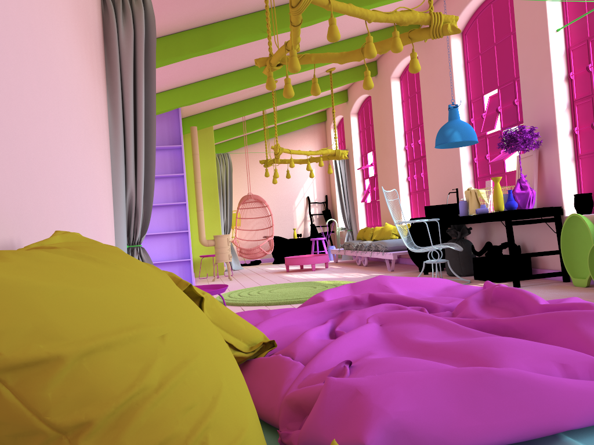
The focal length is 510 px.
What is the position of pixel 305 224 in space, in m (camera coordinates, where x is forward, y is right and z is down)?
(14.42, 0.24, -0.11)

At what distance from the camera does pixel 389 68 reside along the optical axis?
9.86 meters

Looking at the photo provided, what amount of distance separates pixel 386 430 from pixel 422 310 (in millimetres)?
1107

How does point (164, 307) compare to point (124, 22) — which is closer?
point (164, 307)

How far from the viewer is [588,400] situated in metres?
1.18

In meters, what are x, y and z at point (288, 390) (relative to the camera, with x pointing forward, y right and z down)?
(1.39, -0.02, 0.44)

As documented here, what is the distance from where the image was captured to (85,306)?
86 cm

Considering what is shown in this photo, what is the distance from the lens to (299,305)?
539 cm

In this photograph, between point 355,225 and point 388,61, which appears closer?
point 388,61

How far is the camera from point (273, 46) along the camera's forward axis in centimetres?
734

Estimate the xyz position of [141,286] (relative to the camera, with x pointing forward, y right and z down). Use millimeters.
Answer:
(1041, -314, 118)

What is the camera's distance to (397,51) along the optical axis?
13.8 feet

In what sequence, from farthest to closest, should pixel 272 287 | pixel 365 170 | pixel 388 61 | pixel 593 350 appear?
pixel 365 170
pixel 388 61
pixel 272 287
pixel 593 350

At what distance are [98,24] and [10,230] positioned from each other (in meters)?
2.70

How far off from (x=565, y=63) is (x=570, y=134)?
0.77 metres

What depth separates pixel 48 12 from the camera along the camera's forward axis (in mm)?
2290

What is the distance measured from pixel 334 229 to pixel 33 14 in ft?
41.5

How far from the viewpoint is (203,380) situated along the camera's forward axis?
3.15 feet

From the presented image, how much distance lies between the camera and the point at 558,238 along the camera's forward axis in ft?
18.2

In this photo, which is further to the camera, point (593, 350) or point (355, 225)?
point (355, 225)

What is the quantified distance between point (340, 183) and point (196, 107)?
179 inches

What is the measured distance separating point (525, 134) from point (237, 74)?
428 centimetres

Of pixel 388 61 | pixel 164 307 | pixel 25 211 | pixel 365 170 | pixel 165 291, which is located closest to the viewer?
pixel 164 307
